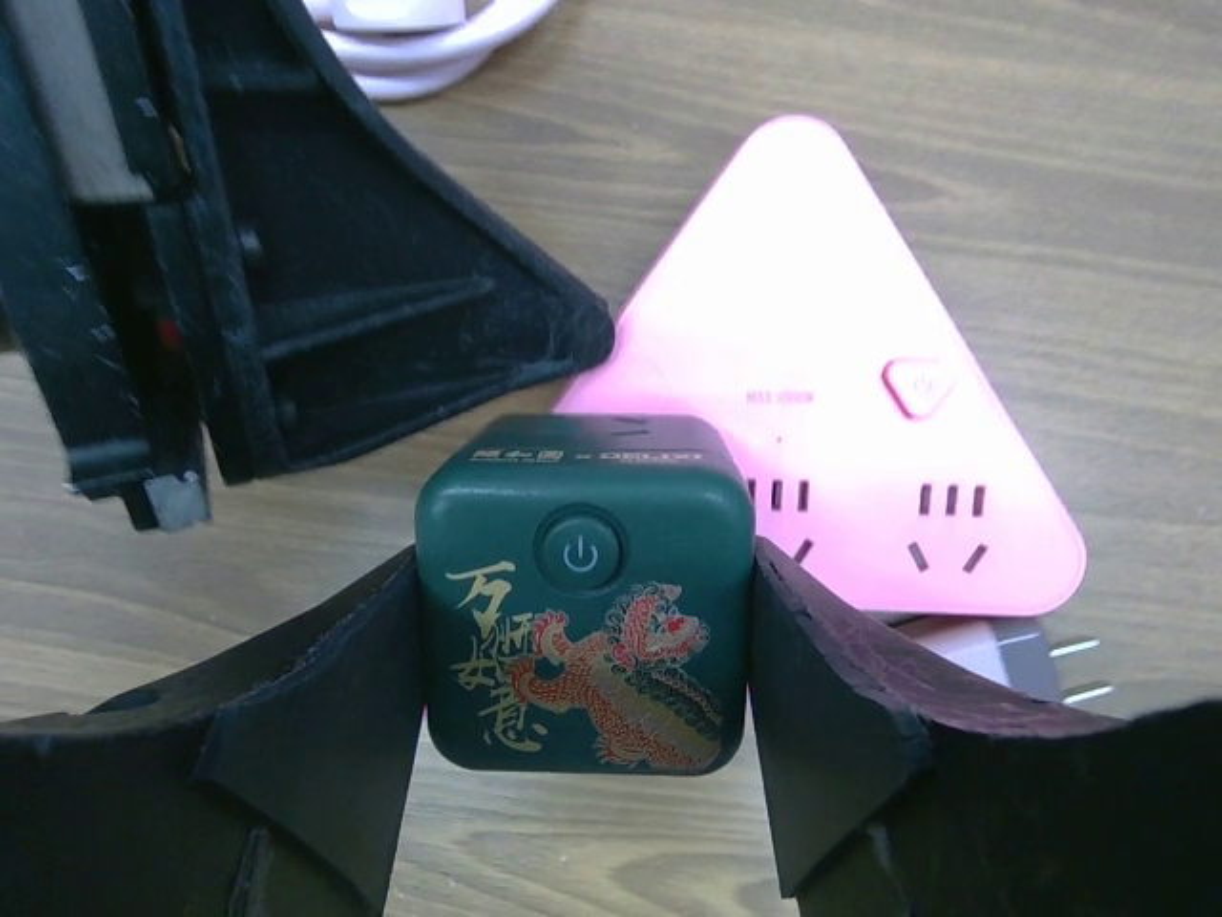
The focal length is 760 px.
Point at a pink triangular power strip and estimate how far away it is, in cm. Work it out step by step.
Location: (860, 440)
Edges: (666, 251), (1070, 516)
Size in the image = sqrt((1070 - 666)^2 + (516 - 251)^2) = 483 px
Actual size ≈ 10.8 cm
Distance from the camera = focal length * actual size / size in the image = 760 * 10.8 / 483 = 17.0 cm
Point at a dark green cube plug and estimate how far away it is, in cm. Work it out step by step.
Location: (583, 612)
Edges: (423, 589), (749, 597)
Size in the image = sqrt((749 - 423)^2 + (597 - 589)^2) = 326 px
Actual size ≈ 5.4 cm
Distance from the camera = focal length * actual size / size in the image = 760 * 5.4 / 326 = 12.6 cm
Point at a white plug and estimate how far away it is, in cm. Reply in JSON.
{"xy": [1022, 660], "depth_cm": 17.5}
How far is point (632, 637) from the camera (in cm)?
12.6
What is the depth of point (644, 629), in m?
0.126
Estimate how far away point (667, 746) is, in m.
0.130
